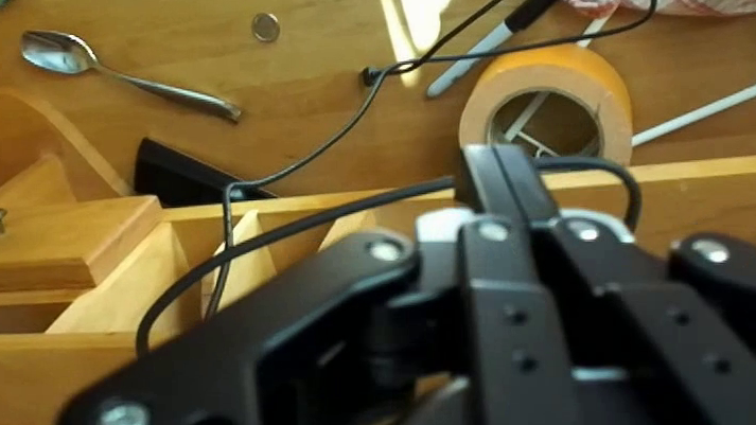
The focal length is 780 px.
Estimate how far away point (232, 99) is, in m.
0.671
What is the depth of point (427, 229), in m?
0.138
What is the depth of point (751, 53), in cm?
52.9
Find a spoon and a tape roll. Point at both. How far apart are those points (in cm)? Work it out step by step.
Spoon: at (56, 52), depth: about 68.8 cm
Tape roll: at (550, 116), depth: about 58.7 cm
Difference across the image: about 41.4 cm
Depth difference = 68.8 - 58.7 = 10.1 cm
Total distance = sqrt(difference across the image^2 + depth difference^2) = sqrt(41.4^2 + 10.1^2) = 42.6 cm
